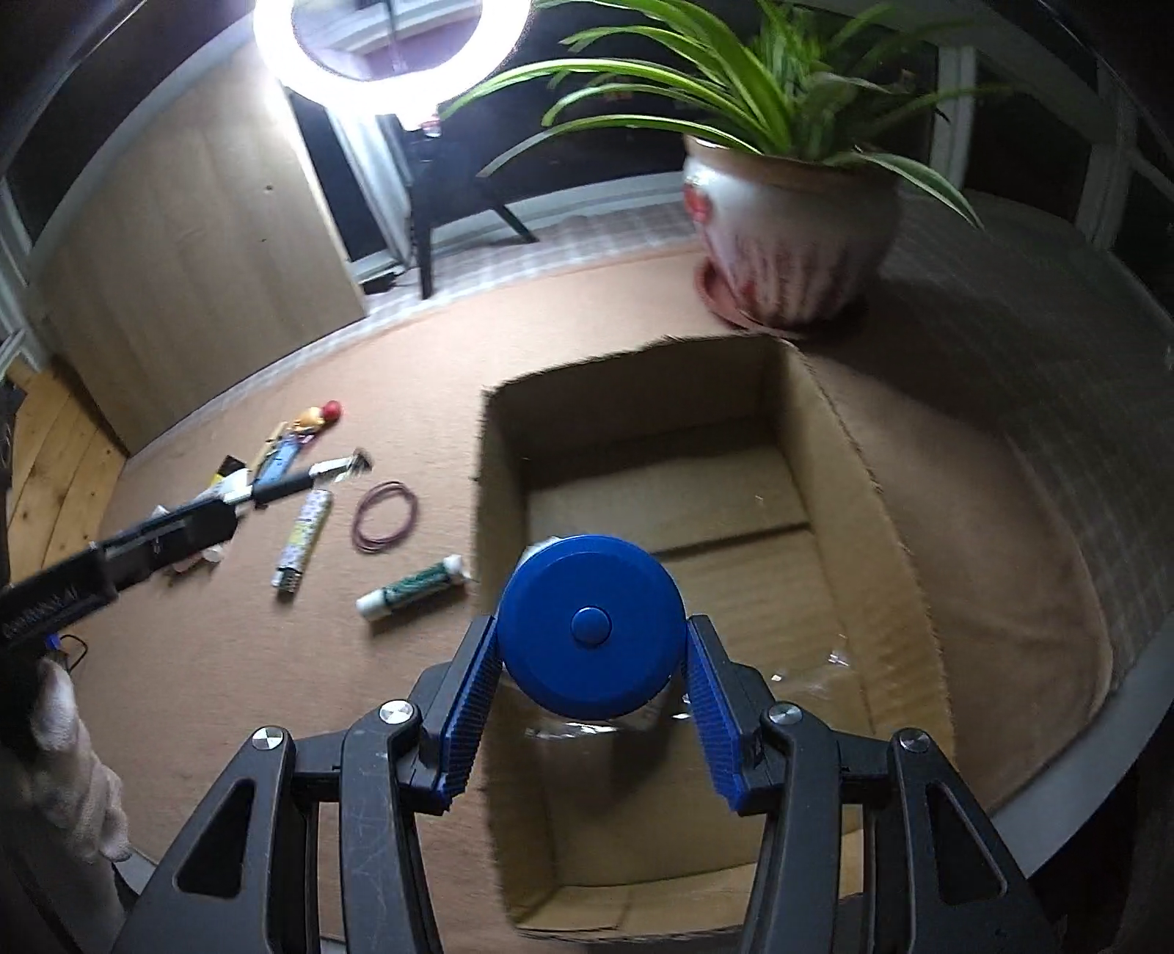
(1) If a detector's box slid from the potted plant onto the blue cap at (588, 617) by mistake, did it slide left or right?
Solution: left
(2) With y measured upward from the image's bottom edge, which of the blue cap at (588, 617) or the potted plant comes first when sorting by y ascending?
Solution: the blue cap
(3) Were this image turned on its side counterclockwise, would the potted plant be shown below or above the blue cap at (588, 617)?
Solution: above
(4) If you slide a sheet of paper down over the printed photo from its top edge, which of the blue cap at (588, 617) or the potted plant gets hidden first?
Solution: the potted plant
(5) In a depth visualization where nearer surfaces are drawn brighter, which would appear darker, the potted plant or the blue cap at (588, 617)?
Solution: the potted plant
